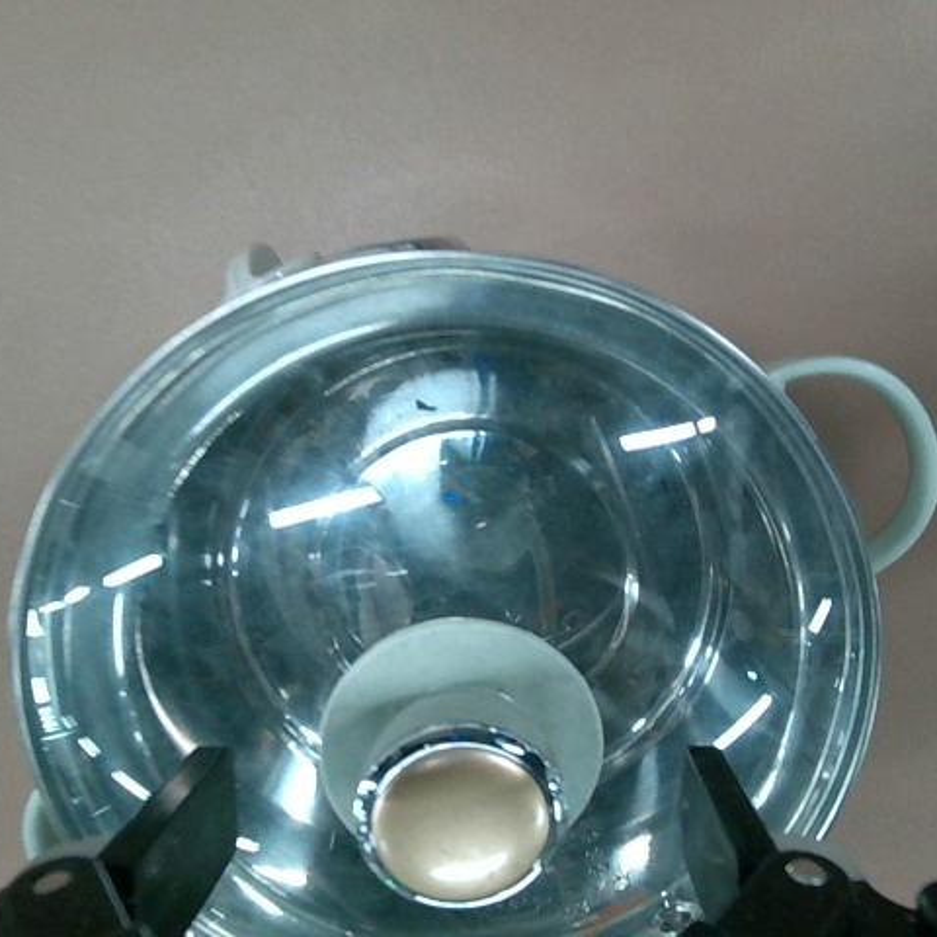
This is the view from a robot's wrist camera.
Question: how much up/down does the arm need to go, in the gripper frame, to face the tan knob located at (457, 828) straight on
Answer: 0.011 m down.

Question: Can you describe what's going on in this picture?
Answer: A pot with a clear glass lid sits on a plain brownish surface, seen from above. The shiny lid reflects bright lights, and a pale green loop handle sticks out at the right. Two dark gripper fingers reach in from the bottom corners, on either side of the lid's knob.

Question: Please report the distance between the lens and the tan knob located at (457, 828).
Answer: Roughly 0.158 m.

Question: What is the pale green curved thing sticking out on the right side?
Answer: It's a loop-shaped handle of the pot.

